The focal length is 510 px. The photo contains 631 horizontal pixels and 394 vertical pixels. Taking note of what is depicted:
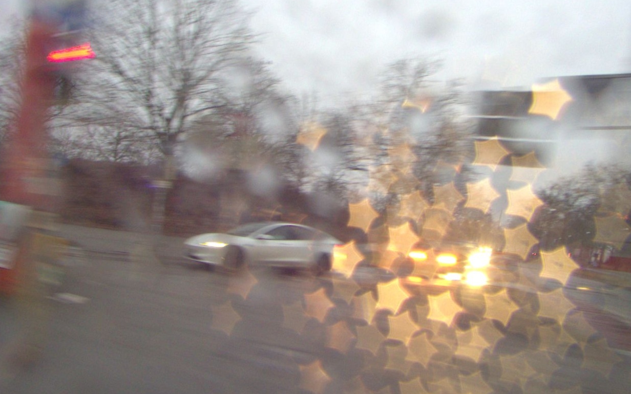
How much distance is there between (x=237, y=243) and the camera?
1316cm

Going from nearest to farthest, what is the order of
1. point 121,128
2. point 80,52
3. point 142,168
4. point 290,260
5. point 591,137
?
1. point 80,52
2. point 591,137
3. point 290,260
4. point 121,128
5. point 142,168

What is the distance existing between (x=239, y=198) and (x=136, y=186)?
7.32 metres

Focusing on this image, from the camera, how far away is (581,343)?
27.5 feet

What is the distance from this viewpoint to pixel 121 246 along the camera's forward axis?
1683 centimetres

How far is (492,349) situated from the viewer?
7332 mm

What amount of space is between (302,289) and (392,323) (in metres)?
3.13

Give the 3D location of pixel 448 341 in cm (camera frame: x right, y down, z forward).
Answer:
(205, 214, 759)

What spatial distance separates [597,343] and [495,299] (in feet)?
15.4

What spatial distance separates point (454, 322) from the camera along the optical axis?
919 cm

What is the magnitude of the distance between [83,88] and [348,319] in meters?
5.44

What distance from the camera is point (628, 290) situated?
17.2ft

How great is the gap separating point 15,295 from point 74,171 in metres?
22.7

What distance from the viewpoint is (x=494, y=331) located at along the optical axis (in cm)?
871

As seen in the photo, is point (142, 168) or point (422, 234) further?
point (422, 234)

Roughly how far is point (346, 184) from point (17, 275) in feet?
157

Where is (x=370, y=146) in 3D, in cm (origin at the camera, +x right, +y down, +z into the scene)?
(305, -270, 2832)

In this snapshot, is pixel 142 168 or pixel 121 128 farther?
pixel 142 168

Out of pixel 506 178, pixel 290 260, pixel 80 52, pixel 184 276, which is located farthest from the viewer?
pixel 290 260

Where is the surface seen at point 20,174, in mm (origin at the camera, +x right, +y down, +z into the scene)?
(-4016, -285, 7036)

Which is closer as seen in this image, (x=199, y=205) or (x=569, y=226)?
(x=199, y=205)

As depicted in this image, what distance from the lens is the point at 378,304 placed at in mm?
10267

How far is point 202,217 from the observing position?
86.8ft
